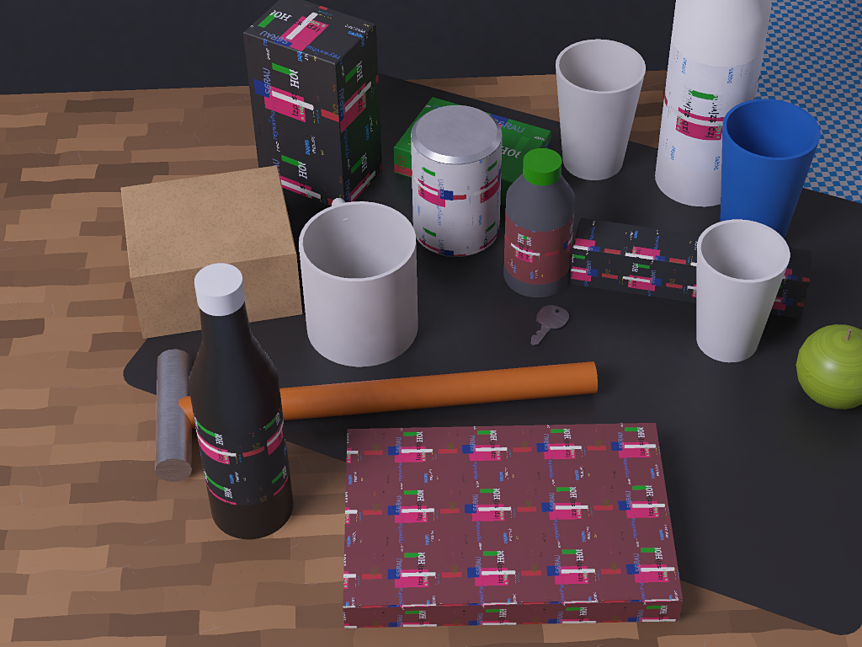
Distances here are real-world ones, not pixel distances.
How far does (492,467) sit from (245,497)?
7.12 inches

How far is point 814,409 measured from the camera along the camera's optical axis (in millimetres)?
1209

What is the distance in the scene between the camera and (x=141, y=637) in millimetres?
1074

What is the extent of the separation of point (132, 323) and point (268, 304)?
11.4 centimetres

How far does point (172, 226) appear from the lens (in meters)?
1.26

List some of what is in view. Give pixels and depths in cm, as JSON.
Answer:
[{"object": "cup", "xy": [597, 112], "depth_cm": 133.2}, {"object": "mug", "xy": [364, 305], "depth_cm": 119.6}]

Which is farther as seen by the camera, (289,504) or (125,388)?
(125,388)

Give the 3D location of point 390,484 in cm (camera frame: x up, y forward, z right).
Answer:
(-11.6, 113.1, -2.9)

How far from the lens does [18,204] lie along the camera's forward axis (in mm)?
1385

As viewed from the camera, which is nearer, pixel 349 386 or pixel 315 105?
pixel 349 386

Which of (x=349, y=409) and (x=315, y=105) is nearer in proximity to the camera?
(x=349, y=409)

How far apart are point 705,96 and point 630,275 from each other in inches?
6.26

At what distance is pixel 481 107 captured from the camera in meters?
1.47

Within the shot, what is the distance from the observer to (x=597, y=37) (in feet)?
5.53

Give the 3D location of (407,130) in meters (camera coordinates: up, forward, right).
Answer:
(0.172, 1.402, -0.021)

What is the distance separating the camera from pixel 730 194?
4.238ft

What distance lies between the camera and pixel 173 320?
126.0 centimetres

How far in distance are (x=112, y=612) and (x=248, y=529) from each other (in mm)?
110
